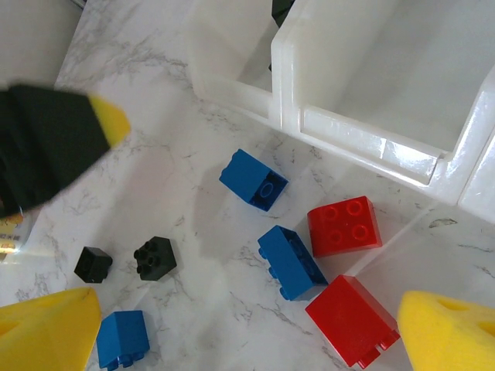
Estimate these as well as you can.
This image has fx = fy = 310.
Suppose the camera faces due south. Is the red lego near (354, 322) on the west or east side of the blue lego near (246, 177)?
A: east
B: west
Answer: B
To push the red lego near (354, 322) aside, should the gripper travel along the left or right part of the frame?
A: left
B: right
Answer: B
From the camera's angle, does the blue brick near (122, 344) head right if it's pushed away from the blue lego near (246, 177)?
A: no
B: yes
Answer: A
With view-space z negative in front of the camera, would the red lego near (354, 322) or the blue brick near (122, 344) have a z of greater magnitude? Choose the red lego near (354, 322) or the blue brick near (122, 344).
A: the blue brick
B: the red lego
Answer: A
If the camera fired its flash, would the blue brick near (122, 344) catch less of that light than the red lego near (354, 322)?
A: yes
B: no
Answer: A
